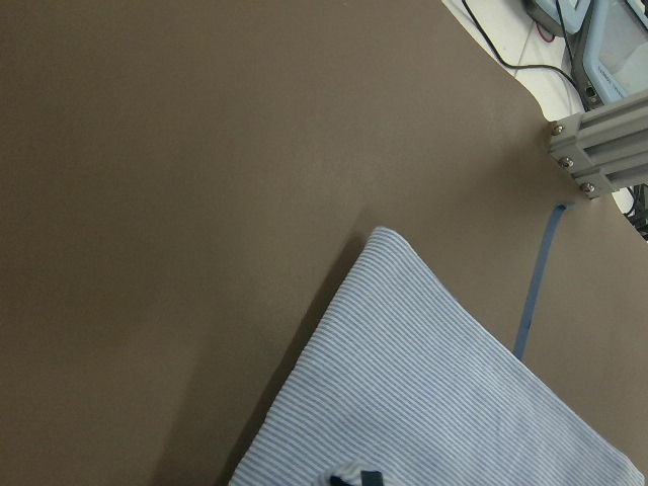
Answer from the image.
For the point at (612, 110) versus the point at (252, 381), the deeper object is the point at (612, 110).
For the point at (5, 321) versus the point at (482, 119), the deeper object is the point at (482, 119).
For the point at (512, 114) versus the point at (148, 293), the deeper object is the point at (512, 114).
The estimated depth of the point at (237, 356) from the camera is 21.2 cm.
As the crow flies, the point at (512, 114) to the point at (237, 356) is 27.6 cm.
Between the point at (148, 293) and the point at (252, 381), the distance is 6.1 cm.
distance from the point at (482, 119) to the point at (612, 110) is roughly 9.3 cm
